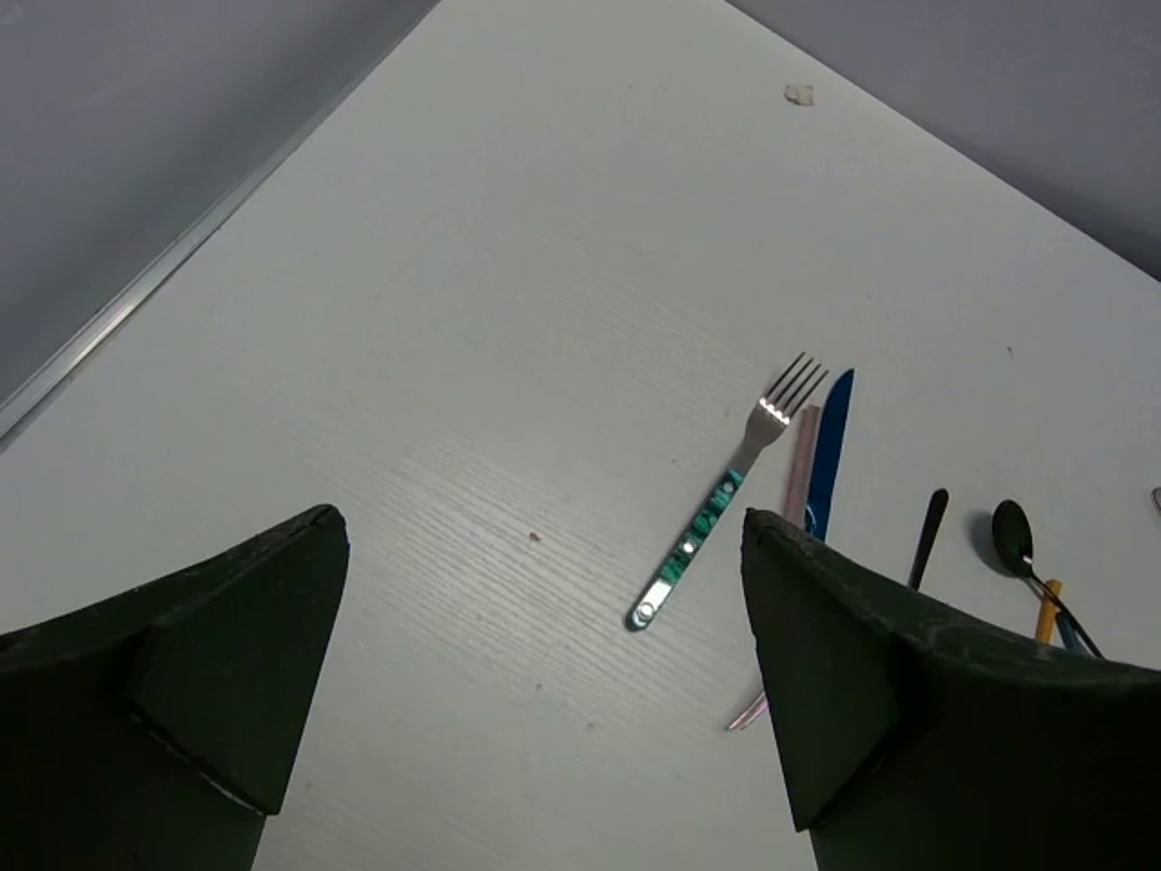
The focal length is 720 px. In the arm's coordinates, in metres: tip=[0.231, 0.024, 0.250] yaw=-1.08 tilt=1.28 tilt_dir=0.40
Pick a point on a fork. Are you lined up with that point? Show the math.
Fork: pixel (788, 394)
Spot straight below the gripper: (424, 644)
Error right in the image ≈ 0.226 m
Error up in the image ≈ 0.167 m
Image right, in the arm's axes = (cos(yaw), sin(yaw)) = (cos(-1.08), sin(-1.08)) = (0.471, -0.882)
Image up, in the arm's axes = (-sin(yaw), cos(yaw)) = (0.882, 0.471)
Move = error right × image right + error up × image up = 0.226 × (0.471, -0.882) + 0.167 × (0.882, 0.471) = (0.254, -0.121) m
Goal = tip + move = (0.231, 0.024) + (0.254, -0.121) = (0.485, -0.097) m
Distance to move = √(0.254² + (-0.121)²) = 0.281 m
Lined up (within 0.02 m)? 0.281 ≥ 0.02, so no
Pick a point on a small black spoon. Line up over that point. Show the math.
Small black spoon: pixel (1009, 521)
Spot straight below the gripper: (424, 644)
Error right in the image ≈ 0.366 m
Error up in the image ≈ 0.084 m
Image right, in the arm's axes = (cos(yaw), sin(yaw)) = (cos(-1.08), sin(-1.08)) = (0.471, -0.882)
Image up, in the arm's axes = (-sin(yaw), cos(yaw)) = (0.882, 0.471)
Move = error right × image right + error up × image up = 0.366 × (0.471, -0.882) + 0.084 × (0.882, 0.471) = (0.246, -0.283) m
Goal = tip + move = (0.231, 0.024) + (0.246, -0.283) = (0.477, -0.259) m
Distance to move = √(0.246² + (-0.283)²) = 0.375 m
Lined up before the move (within 0.02 m)? 0.375 ≥ 0.02, so no
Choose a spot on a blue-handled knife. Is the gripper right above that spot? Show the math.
Blue-handled knife: pixel (828, 452)
Spot straight below the gripper: (424, 644)
Error right in the image ≈ 0.251 m
Error up in the image ≈ 0.129 m
Image right, in the arm's axes = (cos(yaw), sin(yaw)) = (cos(-1.08), sin(-1.08)) = (0.471, -0.882)
Image up, in the arm's axes = (-sin(yaw), cos(yaw)) = (0.882, 0.471)
Move = error right × image right + error up × image up = 0.251 × (0.471, -0.882) + 0.129 × (0.882, 0.471) = (0.232, -0.161) m
Goal = tip + move = (0.231, 0.024) + (0.232, -0.161) = (0.463, -0.137) m
Distance to move = √(0.232² + (-0.161)²) = 0.282 m
Lined up (within 0.02 m)? 0.282 ≥ 0.02, so no
